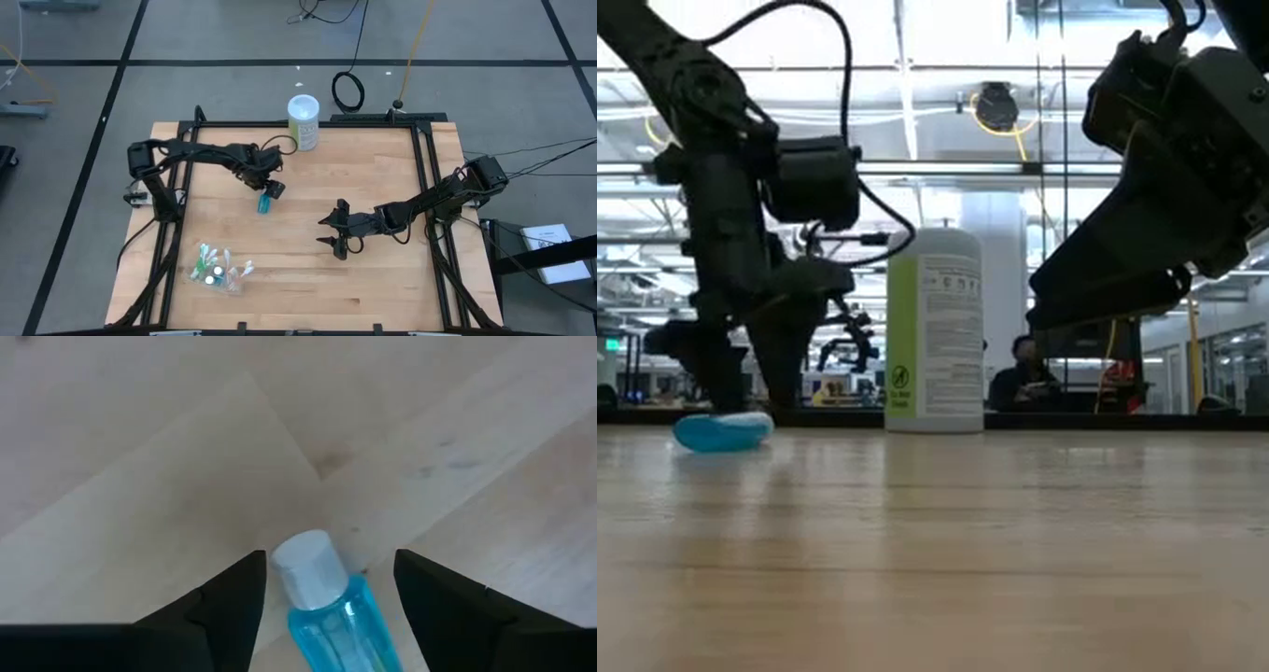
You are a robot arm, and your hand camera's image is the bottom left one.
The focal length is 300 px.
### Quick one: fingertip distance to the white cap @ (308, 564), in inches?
0.7 in

